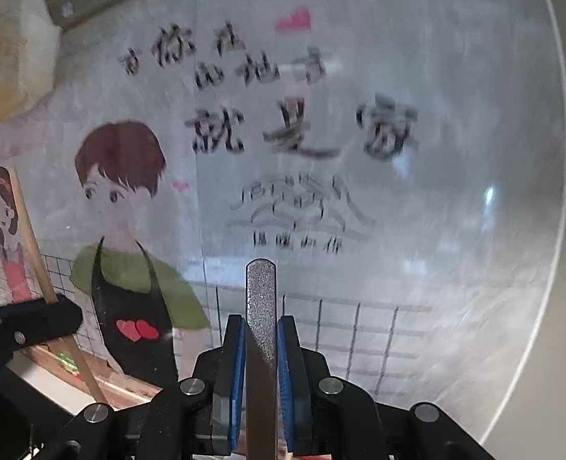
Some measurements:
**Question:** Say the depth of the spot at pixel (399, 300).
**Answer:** Approx. 0.305 m

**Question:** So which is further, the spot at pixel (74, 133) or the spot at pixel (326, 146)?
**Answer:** The spot at pixel (74, 133)

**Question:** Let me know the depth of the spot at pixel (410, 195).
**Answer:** Approx. 0.278 m

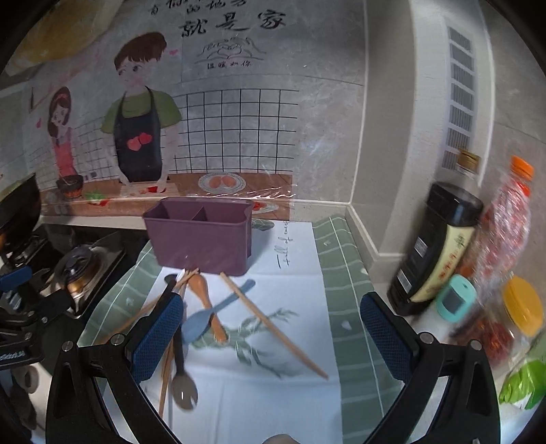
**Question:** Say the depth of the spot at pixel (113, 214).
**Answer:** Approx. 0.518 m

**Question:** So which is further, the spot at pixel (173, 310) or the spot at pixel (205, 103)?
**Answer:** The spot at pixel (205, 103)

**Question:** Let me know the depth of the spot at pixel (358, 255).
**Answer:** Approx. 0.375 m

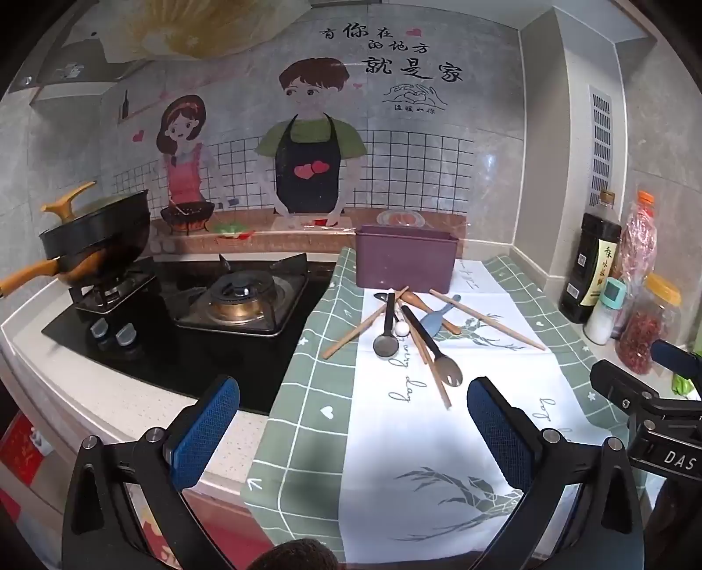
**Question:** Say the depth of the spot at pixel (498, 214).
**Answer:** Approx. 0.598 m

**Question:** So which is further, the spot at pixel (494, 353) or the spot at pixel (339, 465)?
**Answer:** The spot at pixel (494, 353)

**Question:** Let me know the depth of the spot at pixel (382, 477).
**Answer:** Approx. 0.196 m

